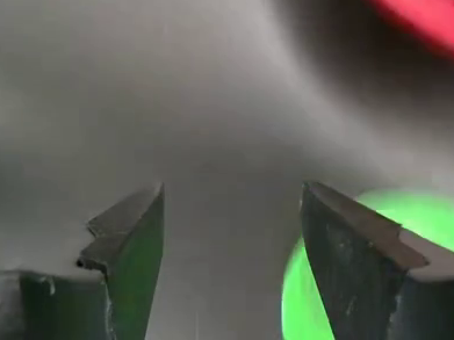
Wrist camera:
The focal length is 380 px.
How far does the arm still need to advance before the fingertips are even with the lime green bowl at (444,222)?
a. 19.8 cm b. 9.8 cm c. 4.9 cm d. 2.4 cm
b
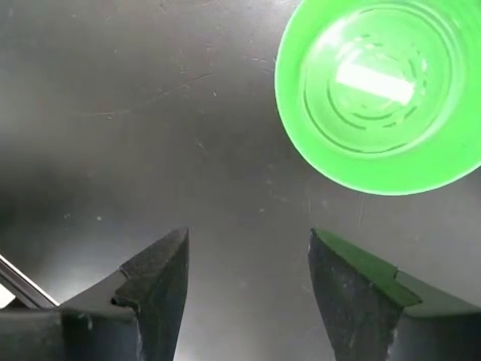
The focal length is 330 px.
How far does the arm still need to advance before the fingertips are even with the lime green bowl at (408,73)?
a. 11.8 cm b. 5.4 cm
a
